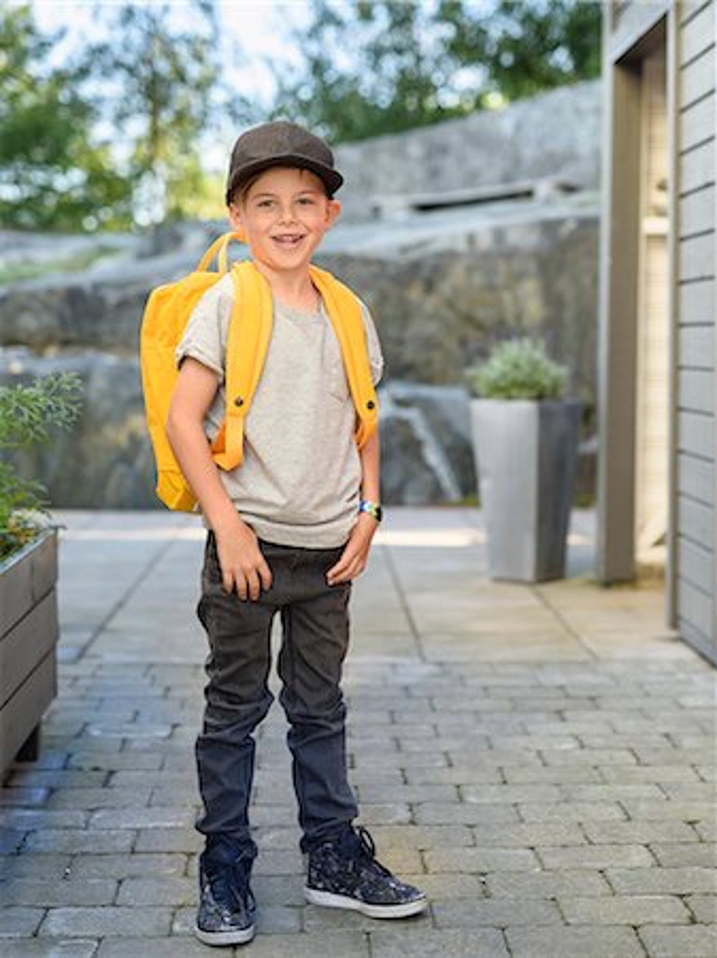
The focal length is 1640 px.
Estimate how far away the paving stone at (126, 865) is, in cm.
357.4
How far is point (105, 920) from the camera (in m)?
3.217
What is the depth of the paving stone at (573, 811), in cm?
399.8
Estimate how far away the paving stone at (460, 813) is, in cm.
398.0
